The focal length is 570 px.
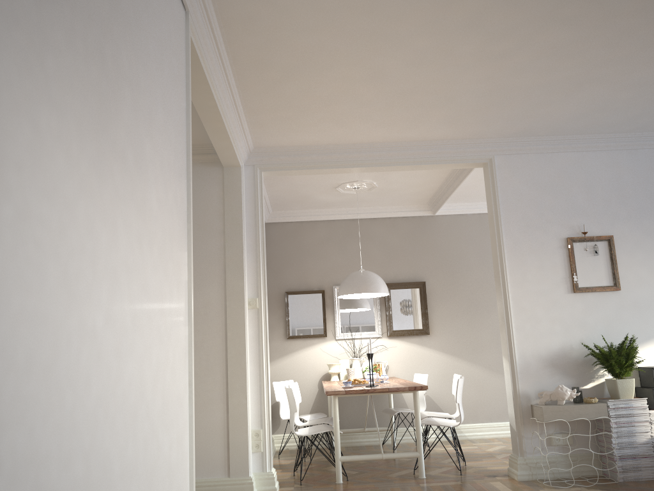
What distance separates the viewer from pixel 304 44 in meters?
3.22

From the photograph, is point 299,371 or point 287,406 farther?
point 299,371

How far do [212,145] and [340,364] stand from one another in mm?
3253

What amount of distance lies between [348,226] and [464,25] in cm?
398

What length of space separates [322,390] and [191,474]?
14.4 ft

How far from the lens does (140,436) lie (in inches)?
67.0

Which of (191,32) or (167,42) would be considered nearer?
(167,42)

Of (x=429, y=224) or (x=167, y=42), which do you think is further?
(x=429, y=224)

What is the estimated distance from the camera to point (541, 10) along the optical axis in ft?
9.89

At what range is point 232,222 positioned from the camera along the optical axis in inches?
182

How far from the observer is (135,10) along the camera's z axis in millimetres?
1856

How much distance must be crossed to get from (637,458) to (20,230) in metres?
4.60

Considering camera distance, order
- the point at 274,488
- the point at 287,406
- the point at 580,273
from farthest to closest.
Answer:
the point at 287,406 → the point at 580,273 → the point at 274,488

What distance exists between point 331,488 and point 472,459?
159 cm

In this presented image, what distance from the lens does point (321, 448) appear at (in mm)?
6434

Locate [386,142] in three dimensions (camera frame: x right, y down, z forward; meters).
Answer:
(0.51, -0.95, 4.79)

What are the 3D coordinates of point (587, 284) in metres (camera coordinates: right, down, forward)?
(2.17, 0.25, 4.73)

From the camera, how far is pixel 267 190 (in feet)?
19.6

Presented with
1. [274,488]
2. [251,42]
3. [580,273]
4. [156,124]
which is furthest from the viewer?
[580,273]

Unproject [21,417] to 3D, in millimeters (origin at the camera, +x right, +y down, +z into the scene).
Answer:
(-549, 292, 1018)

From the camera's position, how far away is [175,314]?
220cm

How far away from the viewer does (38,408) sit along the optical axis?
1.08 m

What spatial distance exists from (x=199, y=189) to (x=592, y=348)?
348cm
